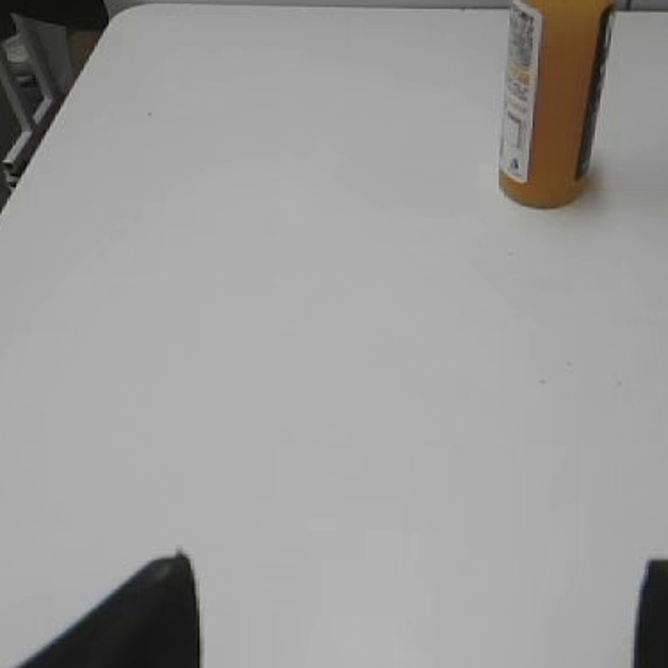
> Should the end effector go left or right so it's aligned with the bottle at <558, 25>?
right
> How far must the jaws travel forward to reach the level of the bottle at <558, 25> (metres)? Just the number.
0.345
